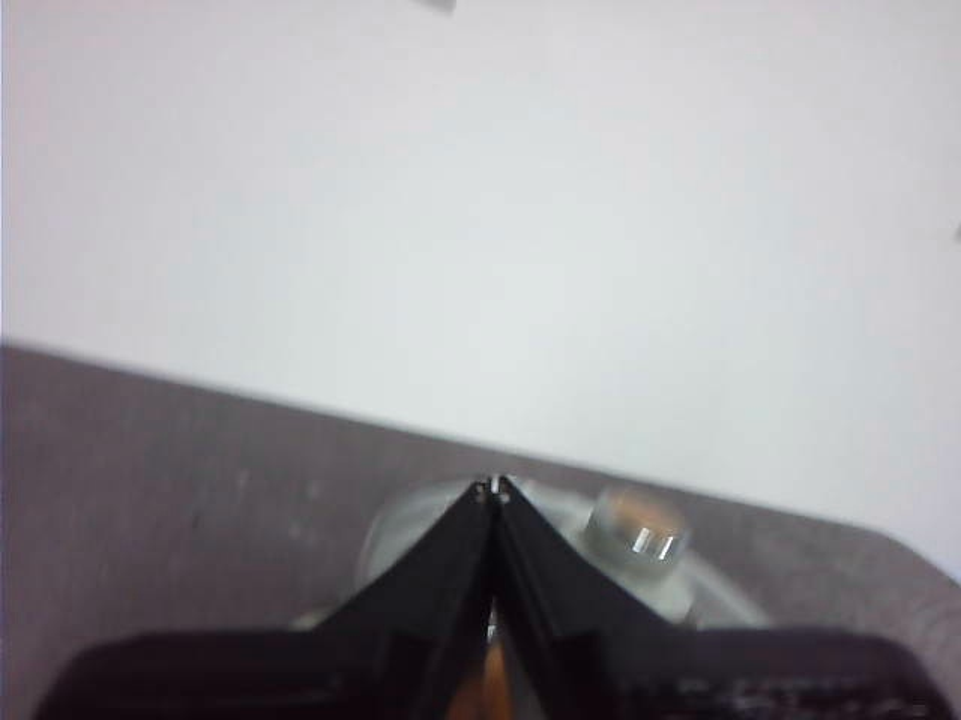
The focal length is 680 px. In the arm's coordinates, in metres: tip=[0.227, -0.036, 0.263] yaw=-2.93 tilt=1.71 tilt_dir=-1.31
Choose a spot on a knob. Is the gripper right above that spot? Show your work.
Knob: at (638, 530)
Going straight down, the gripper lands: below the image
Error right in the image ≈ 0.084 m
Error up in the image ≈ 0.159 m
Image right, in the arm's axes = (cos(yaw), sin(yaw)) = (cos(-2.93), sin(-2.93)) = (-0.978, -0.210)
Image up, in the arm's axes = (-sin(yaw), cos(yaw)) = (0.210, -0.978)
Move = error right * image right + error up * image up = 0.084 * (-0.978, -0.210) + 0.159 * (0.210, -0.978) = (-0.049, -0.173) m
Goal = tip + move = (0.227, -0.036) + (-0.049, -0.173) = (0.178, -0.209) m
Length of the move = sqrt((-0.049)^2 + (-0.173)^2) = 0.180 m
Lined up (within 0.02 m)? 0.180 >= 0.02, so no
